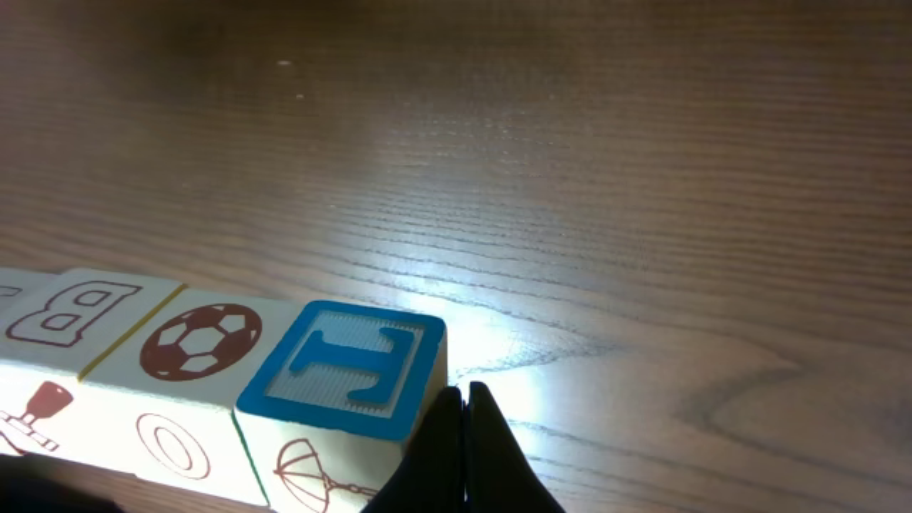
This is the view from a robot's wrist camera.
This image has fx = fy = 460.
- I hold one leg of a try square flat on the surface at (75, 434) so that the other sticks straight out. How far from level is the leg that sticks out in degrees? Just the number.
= 79
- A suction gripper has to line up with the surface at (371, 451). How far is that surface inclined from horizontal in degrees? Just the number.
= 14
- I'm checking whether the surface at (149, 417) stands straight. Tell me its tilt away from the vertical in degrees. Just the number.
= 79
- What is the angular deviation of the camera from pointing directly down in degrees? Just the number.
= 19
